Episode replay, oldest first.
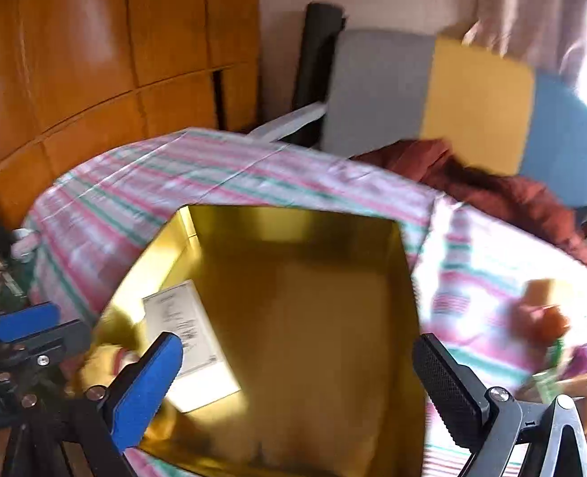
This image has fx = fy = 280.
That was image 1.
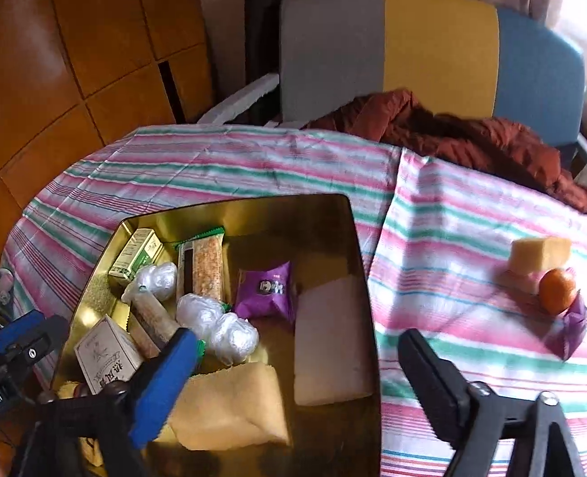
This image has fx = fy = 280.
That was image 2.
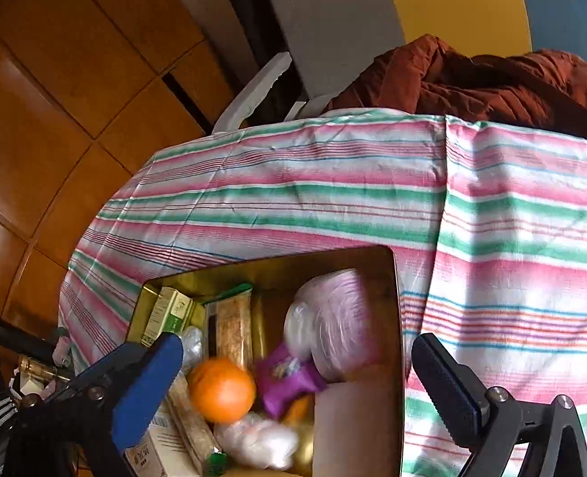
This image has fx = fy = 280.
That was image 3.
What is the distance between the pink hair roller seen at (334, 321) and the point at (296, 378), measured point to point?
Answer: about 50 millimetres
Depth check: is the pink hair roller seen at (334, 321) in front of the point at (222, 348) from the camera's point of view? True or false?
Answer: true
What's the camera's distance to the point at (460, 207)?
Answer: about 219 millimetres
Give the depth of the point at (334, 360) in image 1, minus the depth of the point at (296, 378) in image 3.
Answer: 57 millimetres
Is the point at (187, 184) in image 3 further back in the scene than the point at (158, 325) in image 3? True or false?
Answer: true
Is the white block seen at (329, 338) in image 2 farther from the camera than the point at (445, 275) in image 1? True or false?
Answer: false
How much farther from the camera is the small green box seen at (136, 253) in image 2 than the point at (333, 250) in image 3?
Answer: 90 millimetres
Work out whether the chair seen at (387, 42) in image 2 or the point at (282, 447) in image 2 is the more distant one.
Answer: the chair seen at (387, 42) in image 2
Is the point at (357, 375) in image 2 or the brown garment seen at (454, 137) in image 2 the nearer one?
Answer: the point at (357, 375) in image 2
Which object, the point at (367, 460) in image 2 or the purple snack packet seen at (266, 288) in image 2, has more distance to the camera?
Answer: the purple snack packet seen at (266, 288) in image 2
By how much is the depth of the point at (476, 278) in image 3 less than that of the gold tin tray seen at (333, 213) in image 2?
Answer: 97 millimetres
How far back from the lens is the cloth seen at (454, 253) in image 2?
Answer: about 263 millimetres
